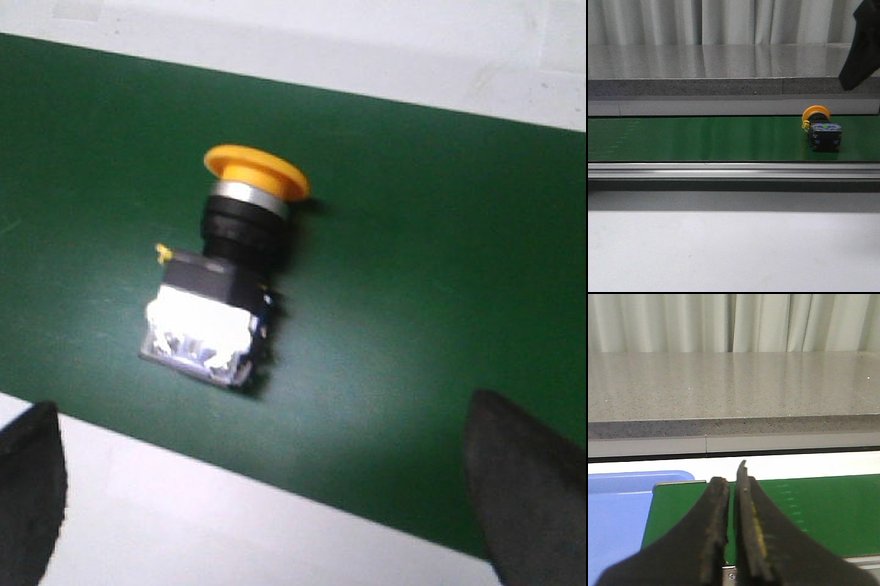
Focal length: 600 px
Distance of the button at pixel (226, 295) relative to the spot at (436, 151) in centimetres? In the real scene, the spot at (436, 151) and the button at pixel (226, 295) are separated by 9.9 cm, point to point.
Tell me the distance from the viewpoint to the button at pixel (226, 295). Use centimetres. From the lens, the button at pixel (226, 295) is about 20.1 cm away.
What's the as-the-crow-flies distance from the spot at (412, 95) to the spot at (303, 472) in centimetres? The Euclidean distance from the spot at (412, 95) to the spot at (303, 472) measures 20.1 cm.
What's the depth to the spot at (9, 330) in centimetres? The camera sees the spot at (9, 330) at a depth of 23.3 cm.
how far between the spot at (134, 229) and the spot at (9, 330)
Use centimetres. The 3D distance between the spot at (134, 229) and the spot at (9, 330) comes to 6.3 cm.
